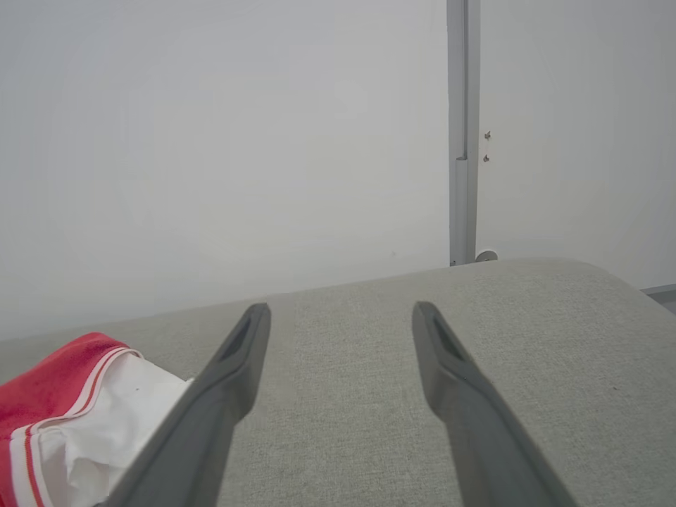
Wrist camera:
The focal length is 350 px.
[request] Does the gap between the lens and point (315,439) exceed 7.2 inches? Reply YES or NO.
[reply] YES
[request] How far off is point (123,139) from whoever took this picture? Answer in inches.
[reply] About 20.4 inches
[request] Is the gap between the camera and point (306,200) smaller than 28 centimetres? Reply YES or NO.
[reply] NO
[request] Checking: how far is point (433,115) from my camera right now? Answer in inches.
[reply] About 21.2 inches
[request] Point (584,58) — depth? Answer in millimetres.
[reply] About 568 millimetres
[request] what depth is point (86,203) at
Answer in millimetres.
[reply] About 551 millimetres
